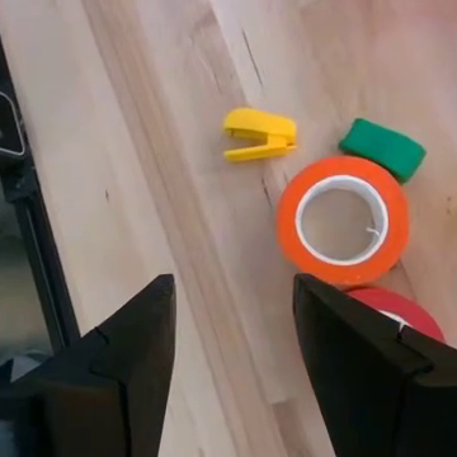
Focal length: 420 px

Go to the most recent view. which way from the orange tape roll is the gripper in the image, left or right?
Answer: Left
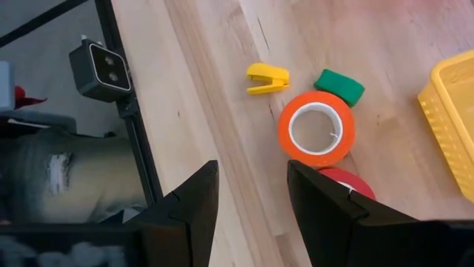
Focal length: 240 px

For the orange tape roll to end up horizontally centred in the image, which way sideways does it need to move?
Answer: Left
